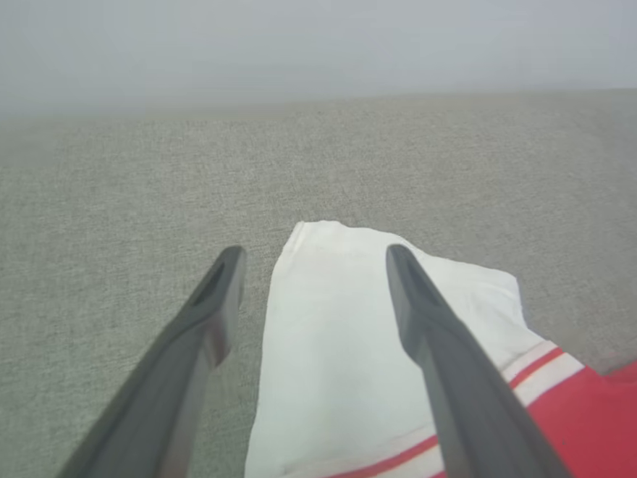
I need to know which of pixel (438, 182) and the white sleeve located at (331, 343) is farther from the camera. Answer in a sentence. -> Pixel (438, 182) is more distant.
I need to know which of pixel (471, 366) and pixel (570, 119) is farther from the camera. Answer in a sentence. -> Pixel (570, 119) is more distant.
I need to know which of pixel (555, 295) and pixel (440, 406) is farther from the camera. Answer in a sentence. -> Pixel (555, 295) is more distant.
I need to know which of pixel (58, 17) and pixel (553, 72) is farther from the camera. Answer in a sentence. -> Pixel (553, 72) is more distant.
